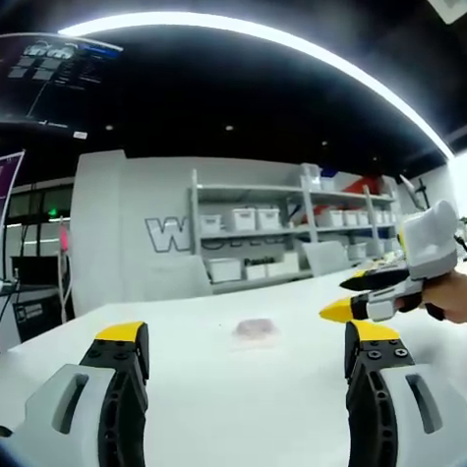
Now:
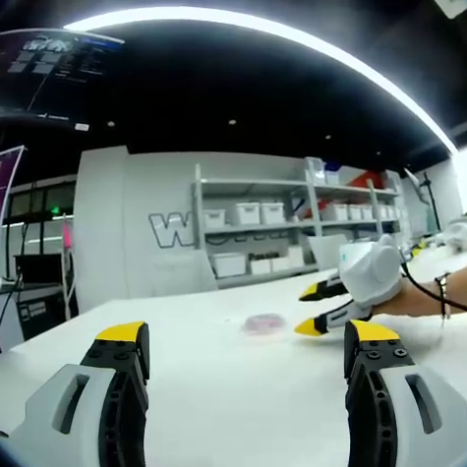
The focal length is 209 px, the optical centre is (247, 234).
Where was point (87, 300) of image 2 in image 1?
[84, 303]
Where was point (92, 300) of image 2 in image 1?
[88, 303]
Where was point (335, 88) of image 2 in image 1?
[332, 95]
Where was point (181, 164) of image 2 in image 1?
[178, 169]
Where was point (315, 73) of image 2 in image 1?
[312, 79]
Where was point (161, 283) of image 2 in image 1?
[157, 288]
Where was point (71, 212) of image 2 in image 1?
[68, 215]
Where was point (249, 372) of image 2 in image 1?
[238, 374]
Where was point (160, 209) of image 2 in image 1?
[157, 214]
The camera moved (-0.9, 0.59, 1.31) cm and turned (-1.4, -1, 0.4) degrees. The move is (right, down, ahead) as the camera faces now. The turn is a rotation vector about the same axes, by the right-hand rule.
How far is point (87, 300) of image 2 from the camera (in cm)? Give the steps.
Match in image 1: (84, 303)
Lens distortion: too large to triangulate
Depth by eye ~ 191.8 cm
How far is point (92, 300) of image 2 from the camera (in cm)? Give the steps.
Match in image 1: (88, 303)
Lens distortion: too large to triangulate
Depth by eye ~ 195.0 cm
